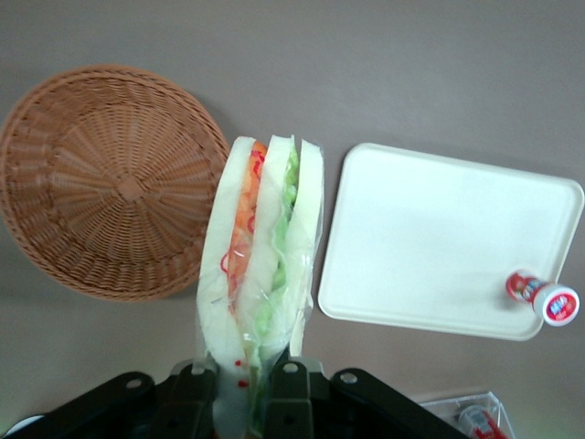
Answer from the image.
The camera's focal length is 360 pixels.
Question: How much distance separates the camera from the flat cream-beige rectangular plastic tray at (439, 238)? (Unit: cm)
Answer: 53.8

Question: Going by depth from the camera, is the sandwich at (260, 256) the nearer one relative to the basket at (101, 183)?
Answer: Yes.

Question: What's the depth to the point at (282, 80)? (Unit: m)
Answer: 0.474

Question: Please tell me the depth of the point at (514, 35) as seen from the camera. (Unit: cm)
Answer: 48.2

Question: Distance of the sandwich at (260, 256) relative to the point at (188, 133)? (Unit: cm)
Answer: 38.1

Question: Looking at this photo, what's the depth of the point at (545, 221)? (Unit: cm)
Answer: 54.4

